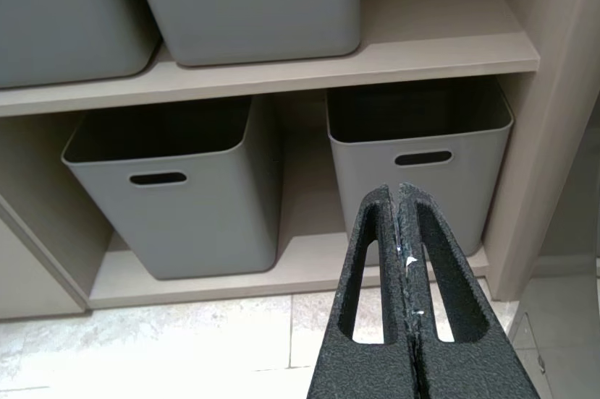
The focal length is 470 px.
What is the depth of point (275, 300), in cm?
86.2
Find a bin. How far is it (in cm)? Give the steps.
Position in the image: (247, 6)
Opposite edges: (152, 9), (358, 9)
Span in pixels = 358 − 152 = 206 px
Physical span ≈ 22.3 cm
Depth = focal length × physical span ÷ span in pixels = 470 × 22.3 ÷ 206 = 50.9 cm
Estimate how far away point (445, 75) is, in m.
0.551
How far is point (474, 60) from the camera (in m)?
0.548
